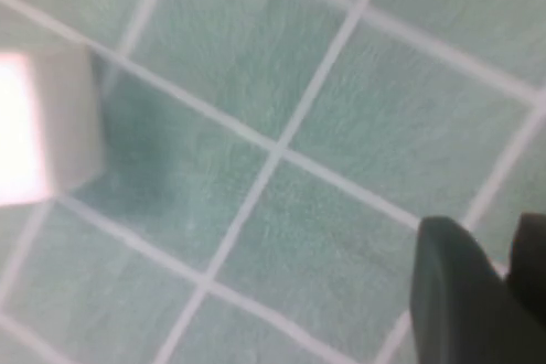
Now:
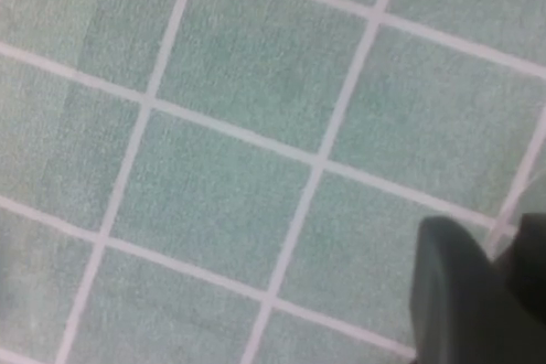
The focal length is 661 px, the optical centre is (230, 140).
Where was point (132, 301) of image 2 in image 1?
[300, 221]
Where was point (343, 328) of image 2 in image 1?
hidden
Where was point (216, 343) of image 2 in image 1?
[384, 281]
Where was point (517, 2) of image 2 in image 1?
out of view
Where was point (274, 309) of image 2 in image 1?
hidden
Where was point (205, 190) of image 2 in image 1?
[403, 115]
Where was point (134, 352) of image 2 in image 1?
[292, 274]
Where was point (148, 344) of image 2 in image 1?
[309, 269]
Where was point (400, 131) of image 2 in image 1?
out of view
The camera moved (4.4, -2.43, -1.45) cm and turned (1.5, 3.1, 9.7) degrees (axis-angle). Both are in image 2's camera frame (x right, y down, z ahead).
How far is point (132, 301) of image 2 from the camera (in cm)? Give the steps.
Same point in image 1: (300, 221)
Lens distortion: small
Without the rotation = (300, 221) rotated by (-1.5, -3.1, -9.7) degrees = (278, 228)
Parallax in x = 278 - 132 = 146 px
Pixels from centre = 278 - 230 = 48 px
Depth = (focal length * move right - pixels from centre * move ahead) / parallax = (661 * 4.4 - 48 * (-1.45)) / 146 = (2908.4 - (-69.6)) / 146 = 2978 / 146 = 20.4 cm
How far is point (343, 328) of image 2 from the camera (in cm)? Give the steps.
Same point in image 1: hidden, so can't triangulate
Depth ~ 19.9 cm
